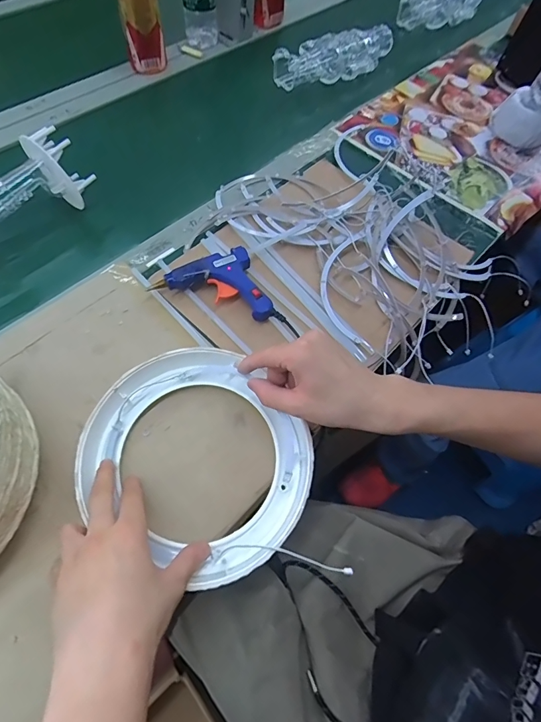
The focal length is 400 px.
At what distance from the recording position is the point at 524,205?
638 millimetres

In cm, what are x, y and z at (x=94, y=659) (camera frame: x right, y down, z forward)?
(-10.4, 17.4, 24.3)

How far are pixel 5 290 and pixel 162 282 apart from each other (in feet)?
0.756

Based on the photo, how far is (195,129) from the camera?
83.9 cm

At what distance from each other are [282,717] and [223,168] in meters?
0.924

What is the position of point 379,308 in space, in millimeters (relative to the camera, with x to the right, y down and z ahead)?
(137, -67, 507)

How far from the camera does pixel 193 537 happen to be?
1.249 feet

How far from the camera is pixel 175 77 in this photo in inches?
29.71

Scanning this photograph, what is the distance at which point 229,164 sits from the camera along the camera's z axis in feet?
2.884

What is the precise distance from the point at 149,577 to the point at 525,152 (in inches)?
33.56

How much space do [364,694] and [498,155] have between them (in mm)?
807

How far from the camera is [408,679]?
0.402 metres

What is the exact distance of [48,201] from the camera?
0.537m

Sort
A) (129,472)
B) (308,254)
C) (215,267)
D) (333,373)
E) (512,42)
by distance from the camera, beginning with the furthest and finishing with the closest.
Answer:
1. (512,42)
2. (308,254)
3. (215,267)
4. (129,472)
5. (333,373)

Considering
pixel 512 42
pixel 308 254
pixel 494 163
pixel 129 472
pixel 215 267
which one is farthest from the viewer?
pixel 512 42

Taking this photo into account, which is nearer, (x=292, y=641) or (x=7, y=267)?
(x=292, y=641)

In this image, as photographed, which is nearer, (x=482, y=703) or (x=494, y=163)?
(x=482, y=703)

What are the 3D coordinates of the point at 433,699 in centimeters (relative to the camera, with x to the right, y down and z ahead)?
(13.8, 28.5, 35.9)

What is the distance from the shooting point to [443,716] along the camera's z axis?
351 mm

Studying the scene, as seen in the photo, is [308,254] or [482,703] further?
[308,254]

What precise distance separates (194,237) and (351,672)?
53.0cm

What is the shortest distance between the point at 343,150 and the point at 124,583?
66.3cm

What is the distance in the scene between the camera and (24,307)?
0.560 meters
